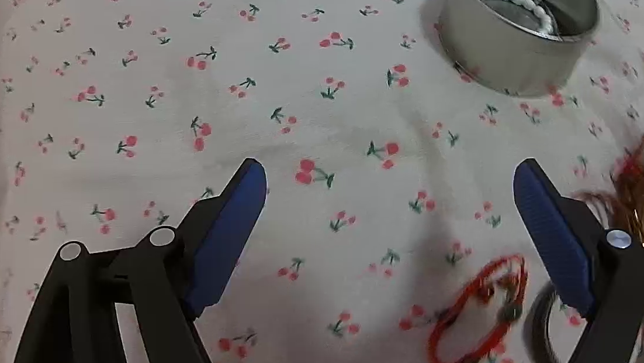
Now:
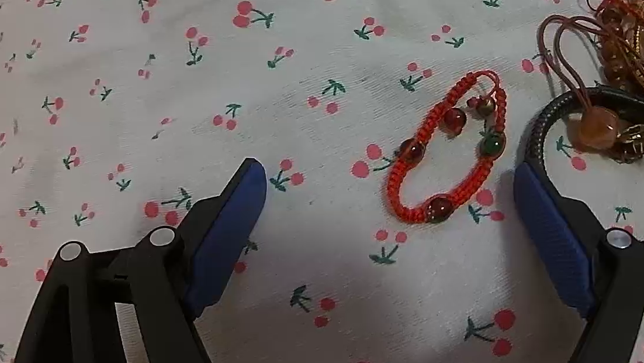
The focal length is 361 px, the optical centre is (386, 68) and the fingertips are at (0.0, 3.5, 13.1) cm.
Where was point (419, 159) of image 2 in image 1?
[453, 322]
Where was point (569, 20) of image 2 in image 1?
[592, 196]
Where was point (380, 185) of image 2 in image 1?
[422, 341]
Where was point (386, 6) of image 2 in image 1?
[437, 179]
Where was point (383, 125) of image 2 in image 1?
[427, 291]
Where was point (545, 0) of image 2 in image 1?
[575, 175]
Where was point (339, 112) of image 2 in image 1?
[393, 278]
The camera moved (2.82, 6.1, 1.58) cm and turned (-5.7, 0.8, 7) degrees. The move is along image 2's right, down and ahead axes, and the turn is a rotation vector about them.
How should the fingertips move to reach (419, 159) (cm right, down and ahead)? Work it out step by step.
Match in image 1: (453, 322)
Lens distortion: too large to triangulate
Estimated depth ≈ 11.9 cm
Right of the camera = (x - centre x) × depth / focal length = (419 - 386) × 11.9 / 361 = 1.1 cm
Down from the camera = (y - centre y) × depth / focal length = (159 - 68) × 11.9 / 361 = 3.0 cm
From the fingertips = (right, down, depth) - fingertips = (1.1, 3.0, 11.9) - (0.0, 3.5, 13.1) = (1.1, -0.5, -1.2) cm
Would the fingertips close on that exact spot? yes
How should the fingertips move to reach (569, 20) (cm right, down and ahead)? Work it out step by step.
Match in image 1: (592, 196)
Lens distortion: too large to triangulate
Estimated depth ≈ 15.7 cm
Right of the camera ≈ 8.8 cm
Down from the camera ≈ -2.3 cm
From the fingertips = (right, down, depth) - fingertips = (8.8, -2.3, 15.7) - (0.0, 3.5, 13.1) = (8.8, -5.8, 2.6) cm
Would the fingertips close on that exact spot? no
